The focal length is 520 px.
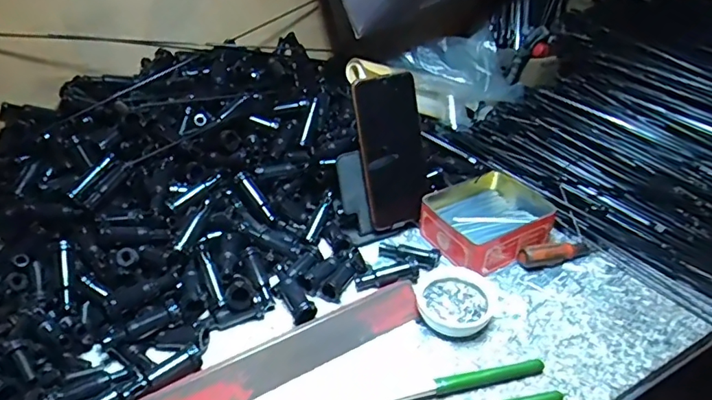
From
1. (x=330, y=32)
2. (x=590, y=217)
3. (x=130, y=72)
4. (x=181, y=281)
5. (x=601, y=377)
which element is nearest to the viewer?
(x=601, y=377)

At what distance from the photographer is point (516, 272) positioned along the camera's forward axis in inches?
21.76

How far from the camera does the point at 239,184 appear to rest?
1.955ft

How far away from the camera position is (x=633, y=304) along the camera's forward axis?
0.517m

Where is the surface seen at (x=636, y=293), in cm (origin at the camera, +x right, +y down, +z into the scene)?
(28.7, 9.6, 53.0)

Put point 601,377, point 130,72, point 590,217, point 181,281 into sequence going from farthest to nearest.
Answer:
point 130,72
point 590,217
point 181,281
point 601,377

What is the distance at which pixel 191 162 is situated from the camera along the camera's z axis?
1.945 feet

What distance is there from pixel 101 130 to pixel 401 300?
422mm

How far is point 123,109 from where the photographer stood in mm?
613

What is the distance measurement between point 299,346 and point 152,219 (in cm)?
20.5

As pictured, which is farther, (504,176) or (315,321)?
(504,176)

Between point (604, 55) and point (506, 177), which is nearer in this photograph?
point (506, 177)

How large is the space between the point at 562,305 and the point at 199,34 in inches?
23.41

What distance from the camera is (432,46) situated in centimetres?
83.0

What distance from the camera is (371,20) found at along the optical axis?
2.304ft

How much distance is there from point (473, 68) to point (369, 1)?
20.9cm

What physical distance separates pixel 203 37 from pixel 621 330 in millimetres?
645

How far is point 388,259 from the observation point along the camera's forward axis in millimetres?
566

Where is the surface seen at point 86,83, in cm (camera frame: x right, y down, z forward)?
(-33.0, -14.3, 63.0)

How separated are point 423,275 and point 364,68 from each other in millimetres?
308

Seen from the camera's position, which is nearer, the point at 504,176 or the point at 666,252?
the point at 666,252

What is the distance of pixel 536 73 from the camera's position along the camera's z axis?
826 mm

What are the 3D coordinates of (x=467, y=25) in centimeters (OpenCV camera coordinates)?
(19.3, -30.2, 89.3)
